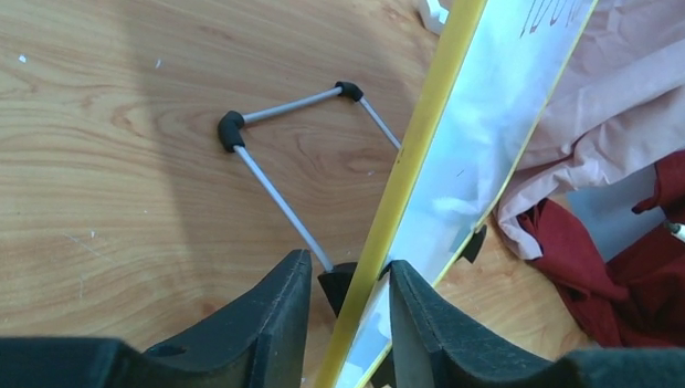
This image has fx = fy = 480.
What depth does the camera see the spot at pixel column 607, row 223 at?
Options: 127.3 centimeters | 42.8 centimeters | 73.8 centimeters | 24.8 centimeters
73.8 centimeters
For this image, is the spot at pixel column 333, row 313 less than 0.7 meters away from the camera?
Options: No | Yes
Yes
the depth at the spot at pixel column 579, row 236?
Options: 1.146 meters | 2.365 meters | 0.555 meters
0.555 meters
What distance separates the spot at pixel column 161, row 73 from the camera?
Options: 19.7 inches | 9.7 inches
9.7 inches
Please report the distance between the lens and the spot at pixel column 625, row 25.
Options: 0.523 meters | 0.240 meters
0.523 meters
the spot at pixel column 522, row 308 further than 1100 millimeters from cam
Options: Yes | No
No
